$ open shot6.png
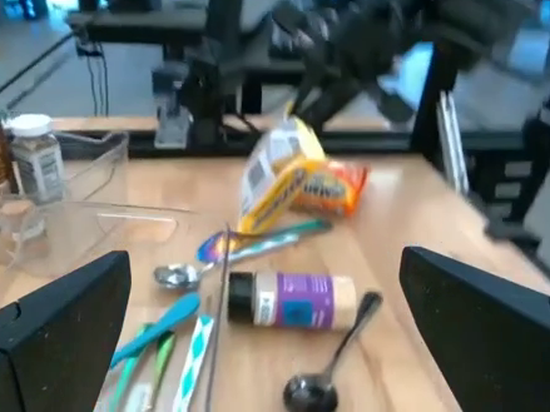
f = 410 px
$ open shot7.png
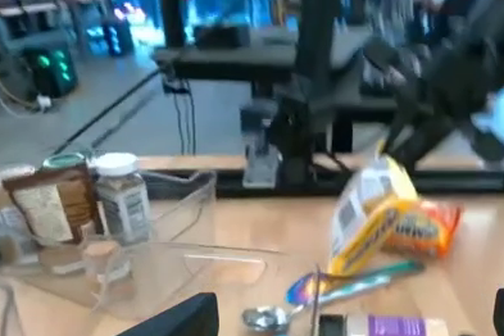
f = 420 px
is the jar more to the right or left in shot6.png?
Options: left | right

left

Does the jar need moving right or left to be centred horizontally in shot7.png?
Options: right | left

right

